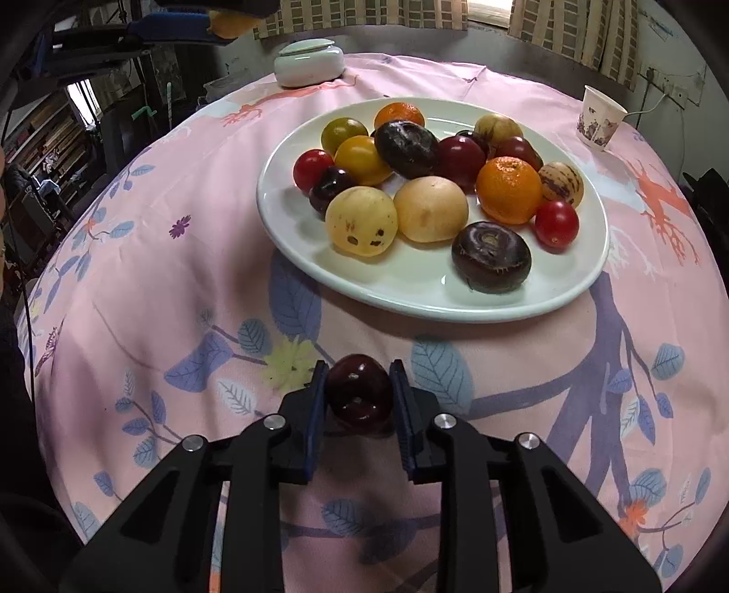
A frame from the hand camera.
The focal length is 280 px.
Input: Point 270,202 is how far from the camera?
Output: 16.3 cm
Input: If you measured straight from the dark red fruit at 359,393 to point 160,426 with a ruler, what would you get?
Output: 11.9 cm
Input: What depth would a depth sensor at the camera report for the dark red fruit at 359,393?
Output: 10.4 cm
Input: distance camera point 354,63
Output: 46.3 cm
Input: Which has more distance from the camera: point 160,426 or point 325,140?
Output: point 325,140
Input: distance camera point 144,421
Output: 11.8 cm
